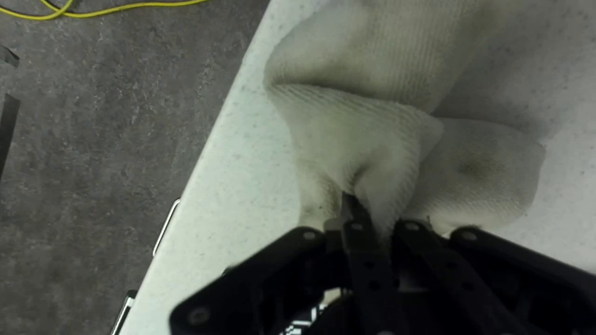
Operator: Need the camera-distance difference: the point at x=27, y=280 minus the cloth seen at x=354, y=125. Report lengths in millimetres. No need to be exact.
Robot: The point at x=27, y=280 is more remote from the camera than the cloth seen at x=354, y=125 by 1341 millimeters.
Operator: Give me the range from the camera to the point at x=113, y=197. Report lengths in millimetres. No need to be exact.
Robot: From the viewpoint of this photo, the point at x=113, y=197 is 1272 millimeters away.
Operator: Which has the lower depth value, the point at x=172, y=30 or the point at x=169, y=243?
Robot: In this photo, of the point at x=172, y=30 and the point at x=169, y=243, the one closer to the camera is the point at x=169, y=243.
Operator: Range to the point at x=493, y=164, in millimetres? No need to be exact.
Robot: The point at x=493, y=164 sits 160 millimeters from the camera.
